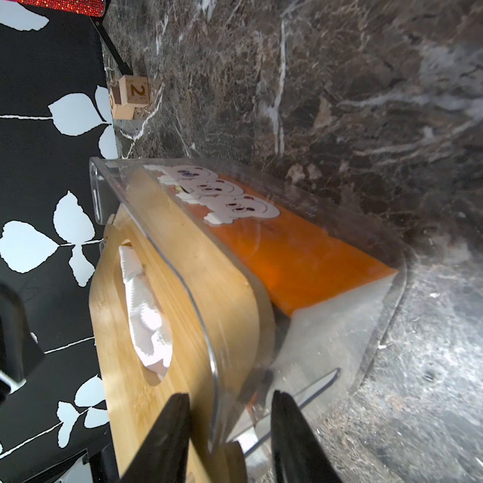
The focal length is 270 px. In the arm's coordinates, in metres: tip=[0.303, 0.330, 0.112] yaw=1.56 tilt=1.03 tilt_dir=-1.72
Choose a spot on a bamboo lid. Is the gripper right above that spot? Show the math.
Bamboo lid: pixel (199, 272)
Going straight down, the gripper lands at: (293, 368)
Error right in the image ≈ -0.021 m
Error up in the image ≈ 0.039 m
Image right, in the arm's axes = (cos(yaw), sin(yaw)) = (cos(1.56), sin(1.56)) = (0.011, 1.000)
Image up, in the arm's axes = (-sin(yaw), cos(yaw)) = (-1.000, 0.011)
Move = error right × image right + error up × image up = -0.021 × (0.011, 1.000) + 0.039 × (-1.000, 0.011) = (-0.039, -0.021) m
New position = tip + move = (0.303, 0.330) + (-0.039, -0.021) = (0.264, 0.309) m
Distance to move = √((-0.039)² + (-0.021)²) = 0.044 m
Lined up (within 0.02 m)? 0.044 ≥ 0.02, so no
